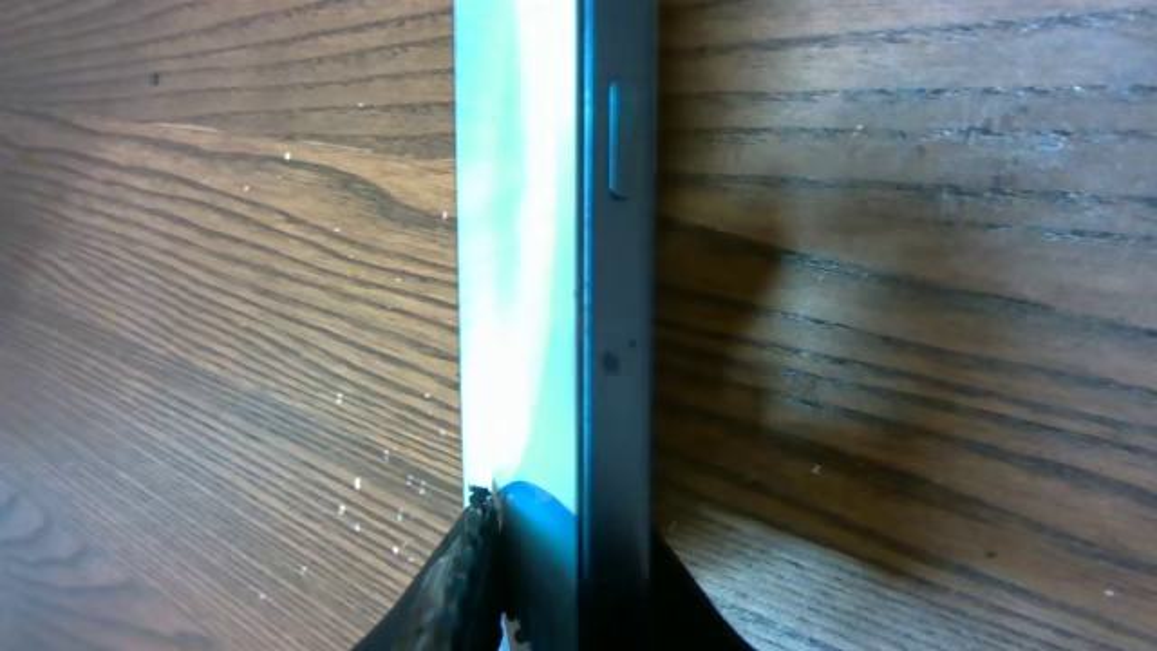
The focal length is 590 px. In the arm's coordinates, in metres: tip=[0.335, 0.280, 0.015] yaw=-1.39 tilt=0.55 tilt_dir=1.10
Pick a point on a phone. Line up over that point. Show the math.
Phone: at (584, 545)
Spot straight below the gripper: (629, 484)
Error right in the image ≈ 0.012 m, ignoring height (the point only appears left of the landing spot because of the viewpoint)
Error up in the image ≈ 0.011 m, ignoring height (the point only appears below the landing spot because of the viewpoint)
Image right, in the arm's axes = (cos(yaw), sin(yaw)) = (cos(-1.39), sin(-1.39)) = (0.180, -0.984)
Image up, in the arm's axes = (-sin(yaw), cos(yaw)) = (0.984, 0.180)
Move = error right × image right + error up × image up = 0.012 × (0.180, -0.984) + 0.011 × (0.984, 0.180) = (0.013, -0.010) m
Target = tip + move = (0.335, 0.280) + (0.013, -0.010) = (0.348, 0.270) m
Length of the move = √(0.013² + (-0.010)²) = 0.016 m
Lined up to begin with (within 0.02 m)? 0.016 < 0.02, so yes
